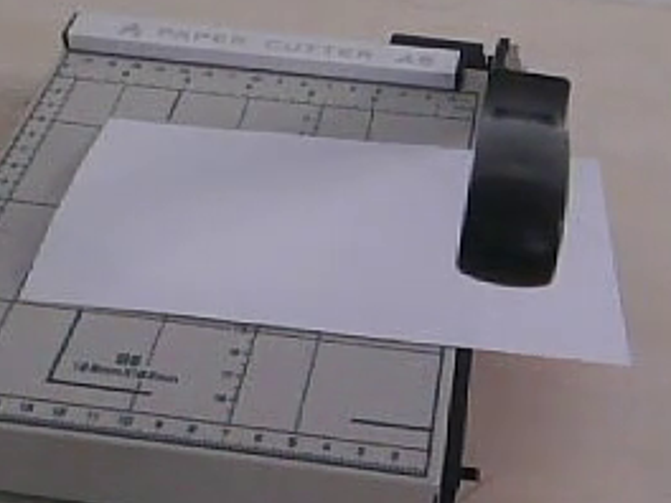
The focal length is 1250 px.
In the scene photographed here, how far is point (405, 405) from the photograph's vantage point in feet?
1.238

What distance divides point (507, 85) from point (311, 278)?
0.155m

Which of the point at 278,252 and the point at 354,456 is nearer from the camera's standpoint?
the point at 354,456

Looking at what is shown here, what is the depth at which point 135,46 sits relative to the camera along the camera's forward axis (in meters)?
0.530

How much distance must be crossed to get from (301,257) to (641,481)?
13.6 cm

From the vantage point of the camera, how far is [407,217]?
450mm

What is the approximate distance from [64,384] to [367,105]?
185mm

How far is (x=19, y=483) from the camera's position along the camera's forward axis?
15.24 inches

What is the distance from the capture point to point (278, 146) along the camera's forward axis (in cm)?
48.4

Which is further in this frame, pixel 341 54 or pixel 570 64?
pixel 570 64

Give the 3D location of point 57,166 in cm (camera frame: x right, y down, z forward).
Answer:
(-10.4, -3.2, 47.2)

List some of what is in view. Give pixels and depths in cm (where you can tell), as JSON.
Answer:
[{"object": "cutter blade", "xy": [517, 186]}, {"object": "white paper", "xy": [280, 232], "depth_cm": 44.3}, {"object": "grey gridded board", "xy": [184, 422], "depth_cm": 37.2}]

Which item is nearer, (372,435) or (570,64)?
(372,435)

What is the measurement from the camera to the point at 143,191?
460 millimetres

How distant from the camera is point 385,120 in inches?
19.57

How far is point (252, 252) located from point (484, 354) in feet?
0.301

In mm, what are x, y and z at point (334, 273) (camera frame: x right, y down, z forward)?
(0, 7, 425)

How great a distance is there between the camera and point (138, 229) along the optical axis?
442mm
